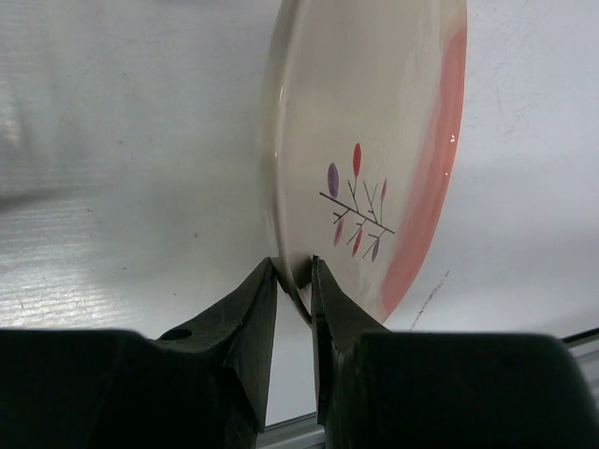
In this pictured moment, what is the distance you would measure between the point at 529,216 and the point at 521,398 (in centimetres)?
33.4

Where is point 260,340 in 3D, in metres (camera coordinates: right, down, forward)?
(-0.012, 0.031, 0.096)

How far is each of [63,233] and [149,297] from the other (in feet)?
0.194

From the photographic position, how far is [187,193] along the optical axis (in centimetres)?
22.2

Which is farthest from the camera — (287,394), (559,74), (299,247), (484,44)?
(559,74)

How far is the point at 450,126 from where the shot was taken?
11.05 inches

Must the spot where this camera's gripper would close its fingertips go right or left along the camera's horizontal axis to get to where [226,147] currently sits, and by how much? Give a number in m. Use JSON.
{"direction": "left", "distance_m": 0.044}

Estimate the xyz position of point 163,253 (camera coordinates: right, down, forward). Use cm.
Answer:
(-8.6, 1.9, 22.0)

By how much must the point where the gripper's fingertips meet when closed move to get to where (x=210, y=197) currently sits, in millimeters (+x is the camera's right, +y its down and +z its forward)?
(-54, -34, 77)

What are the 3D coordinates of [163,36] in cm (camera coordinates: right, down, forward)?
(-8.3, -10.7, 21.0)

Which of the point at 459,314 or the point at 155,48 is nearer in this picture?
the point at 155,48

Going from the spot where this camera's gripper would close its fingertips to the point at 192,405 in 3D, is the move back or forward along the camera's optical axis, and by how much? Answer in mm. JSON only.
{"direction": "back", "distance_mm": 98}

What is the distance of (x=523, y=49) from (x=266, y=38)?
21.6cm

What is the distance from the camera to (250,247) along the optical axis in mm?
237

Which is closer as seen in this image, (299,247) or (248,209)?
(299,247)

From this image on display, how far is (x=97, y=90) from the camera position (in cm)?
20.2

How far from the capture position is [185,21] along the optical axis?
0.699 feet

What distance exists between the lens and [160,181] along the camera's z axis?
216 mm

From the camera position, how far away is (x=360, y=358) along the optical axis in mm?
33

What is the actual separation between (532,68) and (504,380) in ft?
1.146

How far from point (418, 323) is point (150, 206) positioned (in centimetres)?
21.1

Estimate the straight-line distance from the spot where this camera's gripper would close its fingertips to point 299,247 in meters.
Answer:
0.016

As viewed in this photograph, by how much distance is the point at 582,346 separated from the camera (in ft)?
1.153

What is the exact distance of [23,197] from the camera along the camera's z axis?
0.195m

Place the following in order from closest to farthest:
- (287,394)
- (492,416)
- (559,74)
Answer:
(492,416) → (287,394) → (559,74)

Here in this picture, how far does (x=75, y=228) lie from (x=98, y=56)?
9.6cm
